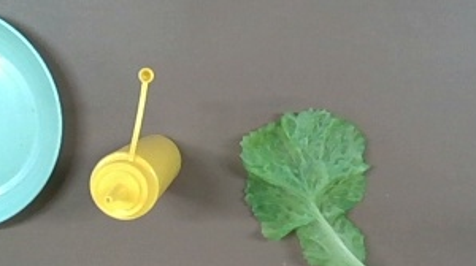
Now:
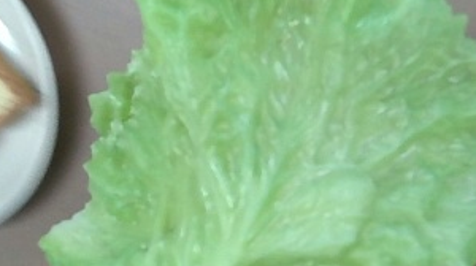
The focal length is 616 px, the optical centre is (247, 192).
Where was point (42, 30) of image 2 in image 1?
out of view
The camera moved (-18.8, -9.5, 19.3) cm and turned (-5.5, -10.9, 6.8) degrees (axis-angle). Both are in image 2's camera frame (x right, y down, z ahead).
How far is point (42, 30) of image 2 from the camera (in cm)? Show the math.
Same point in image 1: out of view, so can't triangulate
Depth ≈ 39.2 cm
